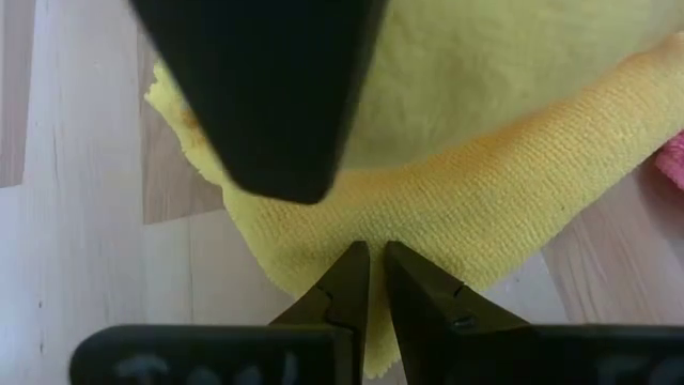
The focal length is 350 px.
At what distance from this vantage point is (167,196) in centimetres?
12.4

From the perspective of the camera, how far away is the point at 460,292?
70mm

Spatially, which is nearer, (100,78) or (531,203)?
(531,203)

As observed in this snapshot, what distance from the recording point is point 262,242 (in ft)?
0.36

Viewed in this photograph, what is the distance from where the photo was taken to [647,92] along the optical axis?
116 mm

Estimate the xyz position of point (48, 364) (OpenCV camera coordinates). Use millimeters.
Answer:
(-92, 53, 107)

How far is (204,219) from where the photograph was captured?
122 millimetres

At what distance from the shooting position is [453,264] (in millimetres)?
107

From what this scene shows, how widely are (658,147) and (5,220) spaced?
229 mm

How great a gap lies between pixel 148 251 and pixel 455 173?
0.351 feet

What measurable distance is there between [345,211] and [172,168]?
68 mm

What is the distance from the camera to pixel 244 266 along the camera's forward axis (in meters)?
0.12

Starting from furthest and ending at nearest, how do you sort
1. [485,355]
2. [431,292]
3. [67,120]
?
[67,120] → [431,292] → [485,355]

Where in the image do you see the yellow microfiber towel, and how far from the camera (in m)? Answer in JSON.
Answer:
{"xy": [469, 203], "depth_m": 0.109}

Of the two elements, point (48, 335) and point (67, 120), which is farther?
point (67, 120)

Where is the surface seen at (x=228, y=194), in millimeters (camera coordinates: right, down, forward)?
(-38, 0, 115)

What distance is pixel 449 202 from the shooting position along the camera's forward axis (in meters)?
0.11

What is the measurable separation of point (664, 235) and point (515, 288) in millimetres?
57
